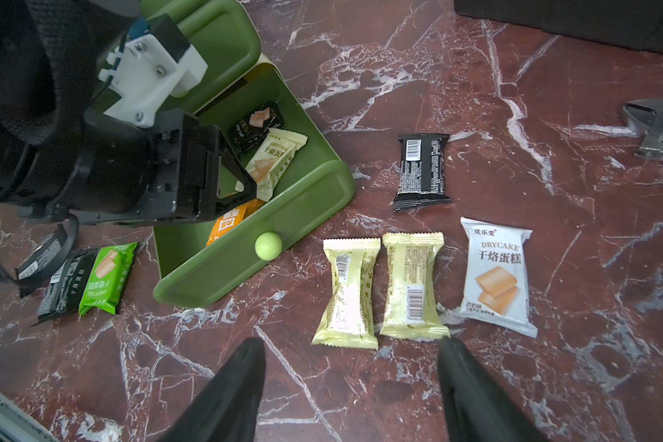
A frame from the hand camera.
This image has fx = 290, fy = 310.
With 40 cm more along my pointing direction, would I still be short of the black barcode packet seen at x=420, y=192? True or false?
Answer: false
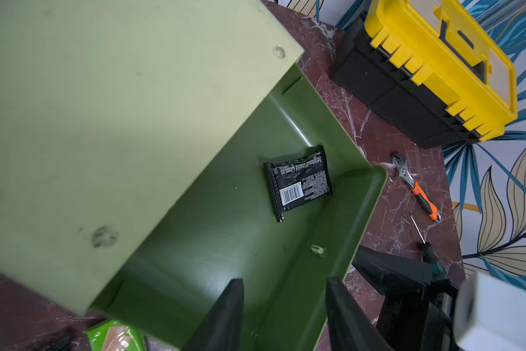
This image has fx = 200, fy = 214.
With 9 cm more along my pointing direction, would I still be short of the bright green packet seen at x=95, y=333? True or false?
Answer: false
